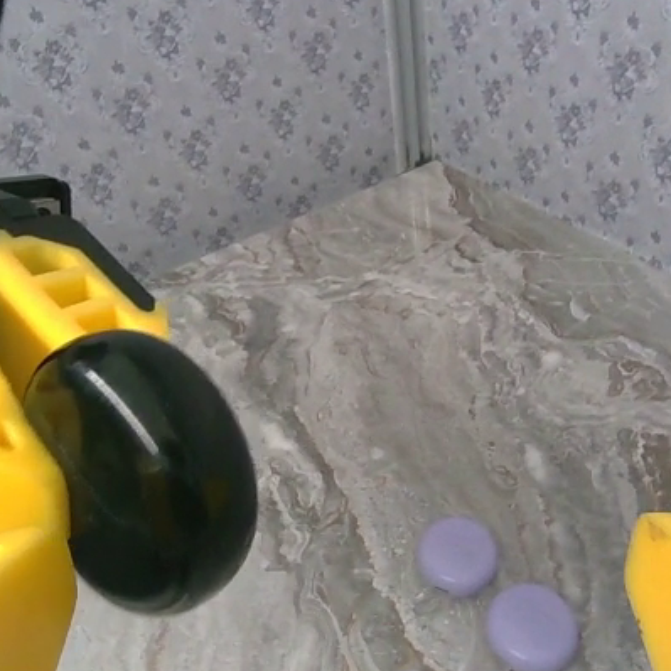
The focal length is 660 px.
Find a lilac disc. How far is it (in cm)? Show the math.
Position in the image: (533, 631)
Opposite edges: (502, 659), (562, 600)
Span in the image = √((562 − 502)² + (659 − 600)²) = 84 px
Real span ≈ 4.7 cm
Distance = focal length × real span ÷ span in the image = 660 × 4.7 ÷ 84 = 36.9 cm
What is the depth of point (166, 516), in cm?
9.8
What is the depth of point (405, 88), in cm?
86.5
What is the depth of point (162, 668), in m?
0.38
